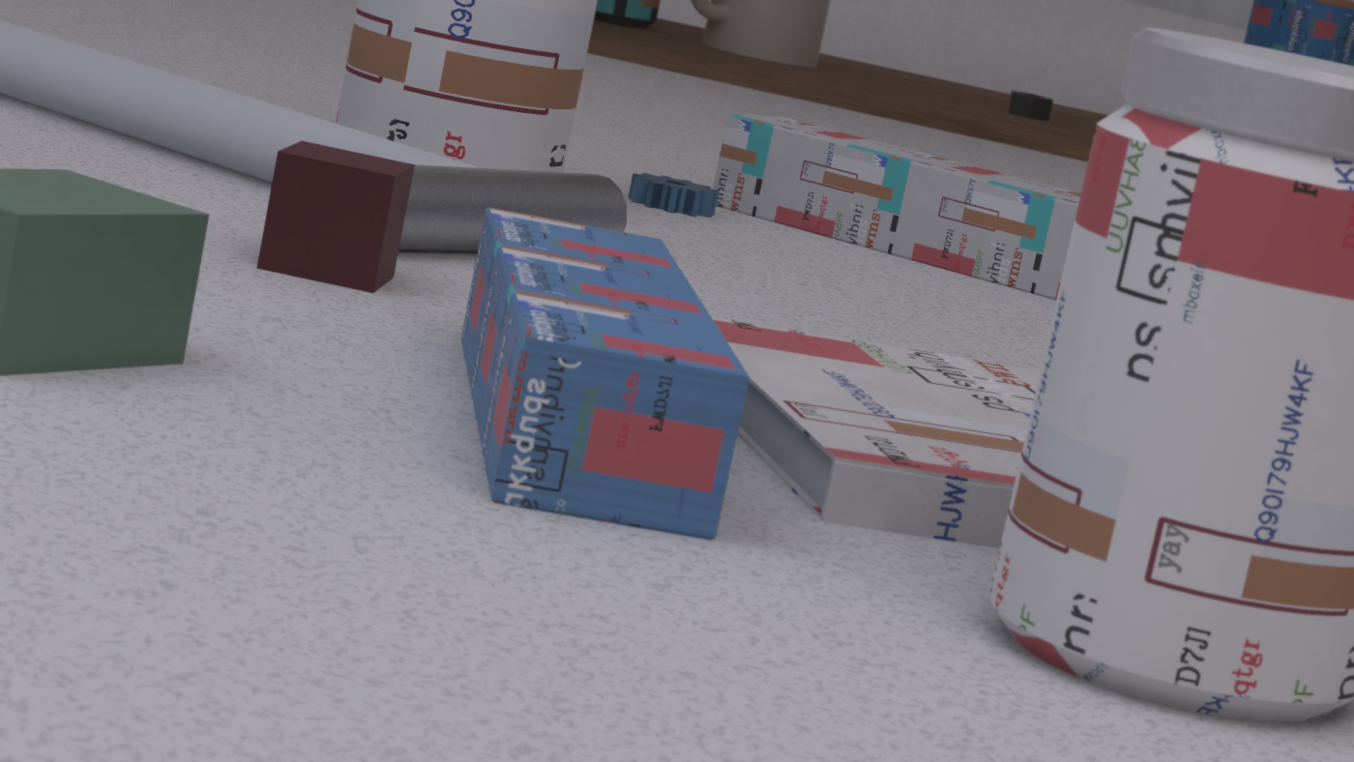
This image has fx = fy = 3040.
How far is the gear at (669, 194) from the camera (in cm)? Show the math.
Real size ≈ 3.3 cm
Endpoints: (631, 187), (716, 204)
Size in the image = √((716 - 631)² + (204 - 187)²) = 87 px
Distance = focal length × real size / size in the image = 3040 × 3.3 / 87 = 115.3 cm
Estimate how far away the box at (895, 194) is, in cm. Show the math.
Real size ≈ 4.1 cm
Endpoints: (881, 251), (907, 149)
Size in the image = √((907 - 881)² + (251 - 149)²) = 105 px
Distance = focal length × real size / size in the image = 3040 × 4.1 / 105 = 118.7 cm
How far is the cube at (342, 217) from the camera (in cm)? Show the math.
Real size ≈ 3.9 cm
Endpoints: (268, 203), (402, 229)
Size in the image = √((402 - 268)² + (229 - 203)²) = 136 px
Distance = focal length × real size / size in the image = 3040 × 3.9 / 136 = 87.2 cm
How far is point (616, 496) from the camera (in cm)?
63.1
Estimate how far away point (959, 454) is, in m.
0.71
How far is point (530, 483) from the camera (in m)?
0.63
